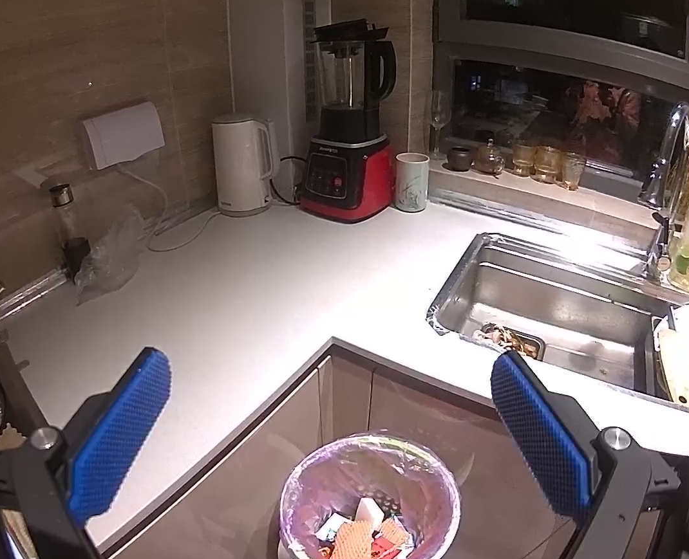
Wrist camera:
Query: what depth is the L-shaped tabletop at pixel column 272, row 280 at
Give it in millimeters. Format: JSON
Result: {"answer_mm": 752}
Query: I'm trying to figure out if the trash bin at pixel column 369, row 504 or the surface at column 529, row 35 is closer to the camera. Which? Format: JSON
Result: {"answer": "trash bin at pixel column 369, row 504"}
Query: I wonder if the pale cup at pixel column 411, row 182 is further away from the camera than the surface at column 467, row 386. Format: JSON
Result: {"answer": true}
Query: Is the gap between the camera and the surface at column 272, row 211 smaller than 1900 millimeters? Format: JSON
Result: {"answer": true}
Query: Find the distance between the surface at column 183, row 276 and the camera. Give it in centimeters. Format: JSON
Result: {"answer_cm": 76}
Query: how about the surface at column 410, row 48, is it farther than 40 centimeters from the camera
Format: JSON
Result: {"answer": true}
